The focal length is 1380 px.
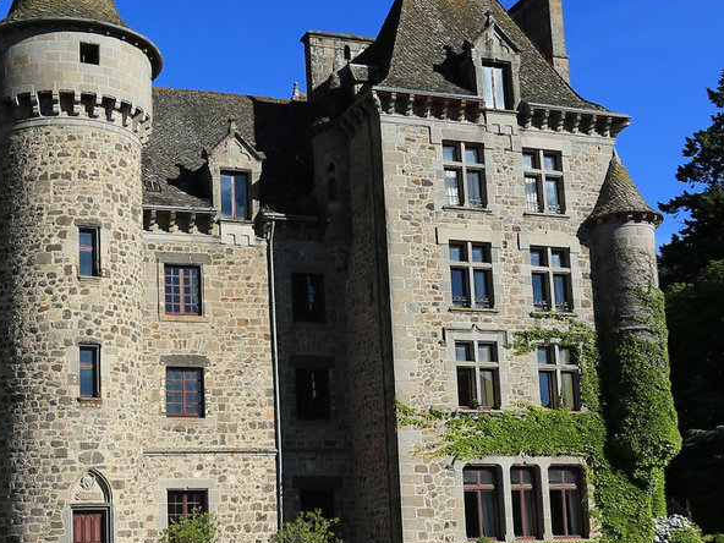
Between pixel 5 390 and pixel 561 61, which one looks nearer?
pixel 5 390

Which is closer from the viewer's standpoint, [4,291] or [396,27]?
[4,291]

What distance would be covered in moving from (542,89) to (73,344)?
42.5 feet

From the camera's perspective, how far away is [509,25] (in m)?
34.4

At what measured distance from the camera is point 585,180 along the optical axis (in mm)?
32782

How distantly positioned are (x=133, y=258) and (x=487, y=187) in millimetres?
8240

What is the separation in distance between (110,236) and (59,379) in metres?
3.21

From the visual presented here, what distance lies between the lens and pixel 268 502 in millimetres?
29880

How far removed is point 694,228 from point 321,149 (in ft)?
101

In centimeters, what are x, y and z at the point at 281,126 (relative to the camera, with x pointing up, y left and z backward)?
(361, 203, -3428)

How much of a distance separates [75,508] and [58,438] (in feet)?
4.72

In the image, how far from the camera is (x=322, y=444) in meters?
30.8

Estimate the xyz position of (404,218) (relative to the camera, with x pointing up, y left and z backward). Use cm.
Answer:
(116, -88, -3024)

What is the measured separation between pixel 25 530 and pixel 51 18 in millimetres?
10317

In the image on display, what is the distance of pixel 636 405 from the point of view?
31152 mm

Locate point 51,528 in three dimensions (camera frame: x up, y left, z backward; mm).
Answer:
(-4975, 5991, -26148)

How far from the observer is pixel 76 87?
2778 cm

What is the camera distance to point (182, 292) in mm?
30234

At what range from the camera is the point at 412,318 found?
98.0ft

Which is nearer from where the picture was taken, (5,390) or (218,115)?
(5,390)

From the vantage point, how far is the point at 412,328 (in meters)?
29.8
